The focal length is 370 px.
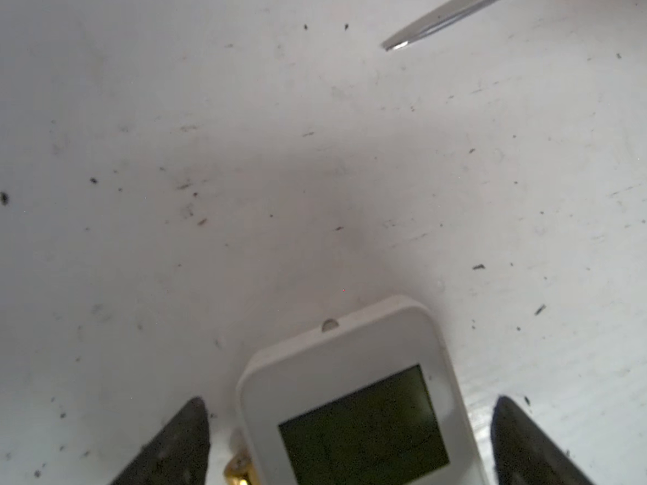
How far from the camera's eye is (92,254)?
0.348 ft

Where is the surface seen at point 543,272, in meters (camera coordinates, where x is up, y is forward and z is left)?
(-0.008, 0.113, -0.069)

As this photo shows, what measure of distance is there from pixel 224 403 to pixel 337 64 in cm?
9.7

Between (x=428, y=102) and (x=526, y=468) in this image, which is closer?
(x=526, y=468)

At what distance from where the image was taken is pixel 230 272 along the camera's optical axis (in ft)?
0.356

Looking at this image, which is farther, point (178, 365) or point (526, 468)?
point (178, 365)

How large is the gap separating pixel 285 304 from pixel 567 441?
97 mm

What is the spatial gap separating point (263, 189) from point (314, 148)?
0.060ft

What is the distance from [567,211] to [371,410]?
82 millimetres

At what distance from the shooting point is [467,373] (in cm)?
11.5

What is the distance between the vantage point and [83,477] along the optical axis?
0.112m

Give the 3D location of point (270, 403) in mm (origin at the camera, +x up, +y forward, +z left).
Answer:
(-36, 96, 12)

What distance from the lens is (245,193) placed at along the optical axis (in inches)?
4.20

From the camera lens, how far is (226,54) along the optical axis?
0.103 meters

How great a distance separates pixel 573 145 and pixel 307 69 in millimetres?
86

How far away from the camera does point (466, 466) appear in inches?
3.98

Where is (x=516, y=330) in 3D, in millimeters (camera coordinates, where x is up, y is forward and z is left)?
(-25, 114, -60)

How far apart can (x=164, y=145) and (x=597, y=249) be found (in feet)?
0.442

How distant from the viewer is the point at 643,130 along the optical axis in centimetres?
11.1

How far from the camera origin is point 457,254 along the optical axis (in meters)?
0.111
